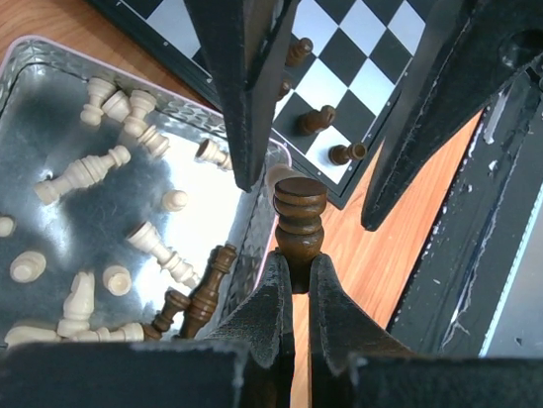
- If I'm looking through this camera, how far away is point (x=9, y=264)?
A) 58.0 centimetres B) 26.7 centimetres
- B
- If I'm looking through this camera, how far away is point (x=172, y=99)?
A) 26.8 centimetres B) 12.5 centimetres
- A
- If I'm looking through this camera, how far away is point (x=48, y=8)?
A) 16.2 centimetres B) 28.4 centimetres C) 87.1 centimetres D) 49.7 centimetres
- B
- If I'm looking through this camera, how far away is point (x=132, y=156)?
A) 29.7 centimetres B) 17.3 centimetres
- A
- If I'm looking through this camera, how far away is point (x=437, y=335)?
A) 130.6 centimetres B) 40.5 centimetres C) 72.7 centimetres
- B
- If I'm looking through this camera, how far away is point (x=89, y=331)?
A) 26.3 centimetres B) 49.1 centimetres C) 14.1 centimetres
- A
